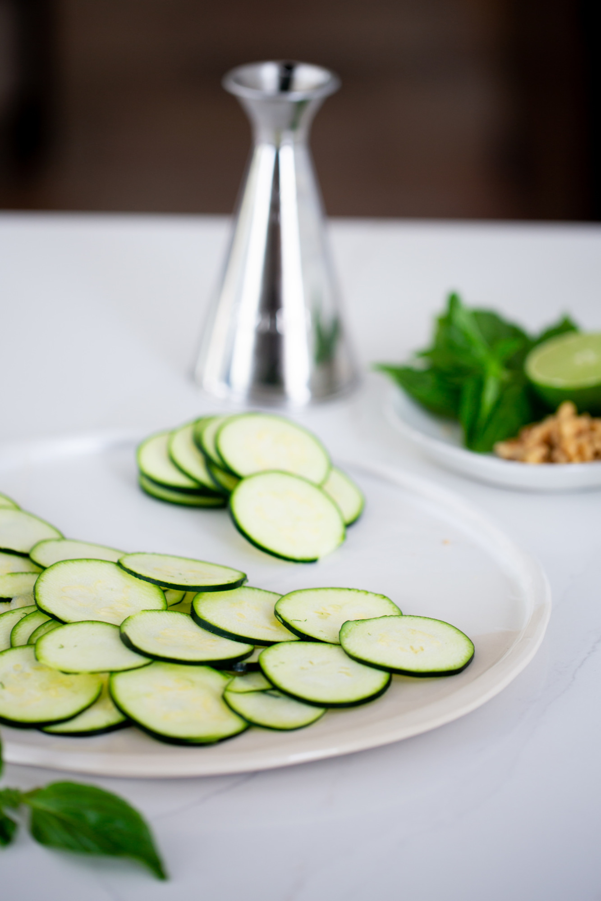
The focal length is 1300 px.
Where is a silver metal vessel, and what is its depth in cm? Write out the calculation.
Position in the image: (279, 257)
Edge pixels: (273, 402), (282, 62)
Apparent size = √((282 - 273)² + (402 - 62)²) = 340 px
Actual size ≈ 16.2 cm
Depth = focal length × actual size / apparent size = 1300 × 16.2 / 340 = 61.9 cm
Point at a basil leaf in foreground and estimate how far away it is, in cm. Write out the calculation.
Position in the image: (91, 823)
Edge pixels: (23, 796), (162, 863)
Apparent size = √((162 - 23)² + (863 - 796)²) = 154 px
Actual size ≈ 4.7 cm
Depth = focal length × actual size / apparent size = 1300 × 4.7 / 154 = 39.7 cm
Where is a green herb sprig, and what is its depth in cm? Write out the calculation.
Position in the image: (475, 373)
Edge pixels: (376, 364), (526, 380)
Apparent size = √((526 - 376)² + (380 - 364)²) = 151 px
Actual size ≈ 7.1 cm
Depth = focal length × actual size / apparent size = 1300 × 7.1 / 151 = 61.1 cm
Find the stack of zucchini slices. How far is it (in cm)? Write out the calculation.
Position in the image: (256, 481)
Edge pixels: (143, 441), (357, 517)
Apparent size = √((357 - 143)² + (517 - 441)²) = 227 px
Actual size ≈ 9.5 cm
Depth = focal length × actual size / apparent size = 1300 × 9.5 / 227 = 54.4 cm
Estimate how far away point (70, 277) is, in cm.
80.0
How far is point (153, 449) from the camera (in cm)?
56.7
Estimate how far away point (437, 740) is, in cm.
43.9
